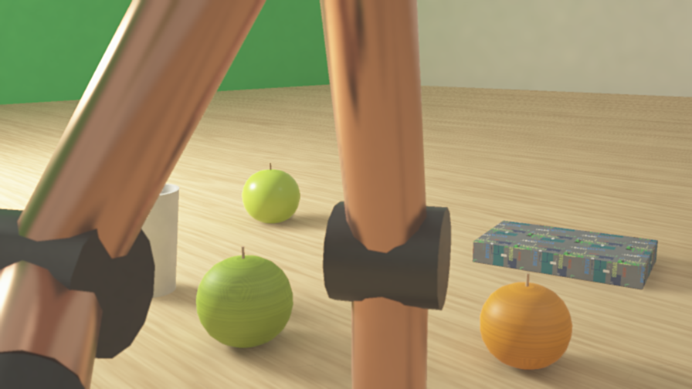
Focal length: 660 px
Report the depth value at the box located at (568, 253).
(1) 0.428m
(2) 1.129m
(3) 0.695m
(4) 0.264m
3
Estimate the distance between the camera and pixel (65, 332).
(1) 0.115m
(2) 0.063m
(3) 0.210m
(4) 0.385m
3
Is pixel (391, 214) or is pixel (628, 108) the farther one from the camera?
(1) pixel (628, 108)
(2) pixel (391, 214)
1
